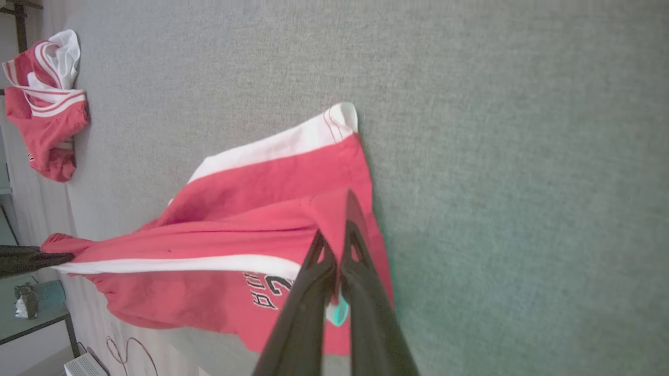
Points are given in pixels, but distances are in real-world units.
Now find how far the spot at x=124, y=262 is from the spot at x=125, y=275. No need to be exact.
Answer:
5 centimeters
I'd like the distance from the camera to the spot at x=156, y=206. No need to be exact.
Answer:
28 centimeters
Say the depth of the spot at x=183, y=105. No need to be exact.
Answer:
24 centimeters
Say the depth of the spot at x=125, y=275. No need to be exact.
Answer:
22 centimeters
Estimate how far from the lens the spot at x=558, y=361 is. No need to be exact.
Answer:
13 centimeters
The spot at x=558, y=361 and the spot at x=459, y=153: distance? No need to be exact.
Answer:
12 centimeters
